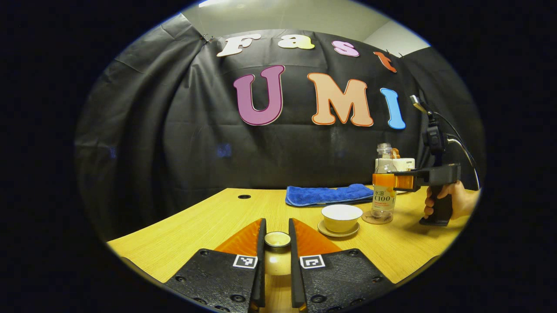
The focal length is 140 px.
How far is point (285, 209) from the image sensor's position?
40.7 cm

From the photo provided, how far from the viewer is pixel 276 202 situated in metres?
0.481

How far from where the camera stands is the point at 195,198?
592 mm

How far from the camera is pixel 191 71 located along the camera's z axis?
0.537 m

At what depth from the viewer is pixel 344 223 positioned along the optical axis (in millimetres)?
212

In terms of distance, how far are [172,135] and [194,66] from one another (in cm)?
51.5

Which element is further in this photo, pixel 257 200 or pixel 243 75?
pixel 243 75

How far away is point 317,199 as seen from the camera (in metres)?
0.408

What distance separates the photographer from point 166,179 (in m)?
0.510

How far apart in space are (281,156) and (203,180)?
41.7cm

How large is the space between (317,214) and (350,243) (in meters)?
0.169

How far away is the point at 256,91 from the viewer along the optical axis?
1.945 feet

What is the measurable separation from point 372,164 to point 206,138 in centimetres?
87.0

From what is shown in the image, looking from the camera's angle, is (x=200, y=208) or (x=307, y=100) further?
(x=307, y=100)

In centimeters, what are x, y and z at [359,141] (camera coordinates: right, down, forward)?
(40.6, -10.0, 59.6)

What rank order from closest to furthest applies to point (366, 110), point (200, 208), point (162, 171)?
point (200, 208) < point (162, 171) < point (366, 110)

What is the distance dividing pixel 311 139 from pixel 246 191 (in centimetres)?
40.7

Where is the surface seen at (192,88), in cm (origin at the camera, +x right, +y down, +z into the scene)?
(-46.2, -44.5, 56.0)

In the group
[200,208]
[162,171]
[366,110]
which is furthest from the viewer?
[366,110]

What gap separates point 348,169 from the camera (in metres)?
0.620

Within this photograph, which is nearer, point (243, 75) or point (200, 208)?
point (200, 208)

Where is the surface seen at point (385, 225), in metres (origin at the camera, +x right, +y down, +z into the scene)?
(0.253, 0.175, 0.214)

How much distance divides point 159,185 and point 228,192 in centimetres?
36.7
